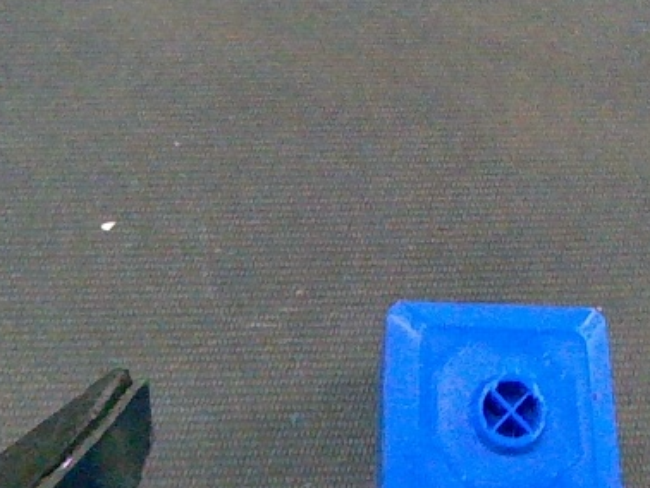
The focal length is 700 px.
the blue block at (502, 425) camera depth	12.8 centimeters
depth reading for pixel (638, 263)	21.7 centimeters
pixel (587, 64) vs pixel (167, 317) nearer	pixel (167, 317)
pixel (642, 124) depth estimate	23.8 centimeters
depth to pixel (191, 286)	22.0 centimeters
3D dist the blue block at (502, 425) to pixel (16, 404)	14.6 centimeters
pixel (16, 404) depth estimate	20.8 centimeters
